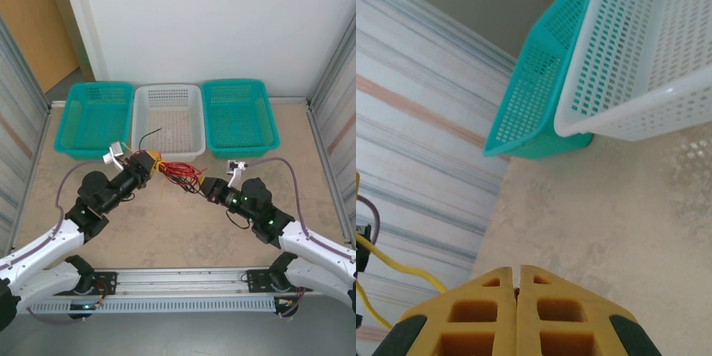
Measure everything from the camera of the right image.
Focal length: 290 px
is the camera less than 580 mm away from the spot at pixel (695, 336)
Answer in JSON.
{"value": true}

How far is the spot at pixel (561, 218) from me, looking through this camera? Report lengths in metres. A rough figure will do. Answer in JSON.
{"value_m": 0.47}

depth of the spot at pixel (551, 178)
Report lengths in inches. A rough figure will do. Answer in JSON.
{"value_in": 22}

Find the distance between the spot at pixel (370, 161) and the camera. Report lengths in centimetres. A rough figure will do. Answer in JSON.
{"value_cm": 66}

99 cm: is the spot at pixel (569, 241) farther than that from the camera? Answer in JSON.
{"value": false}

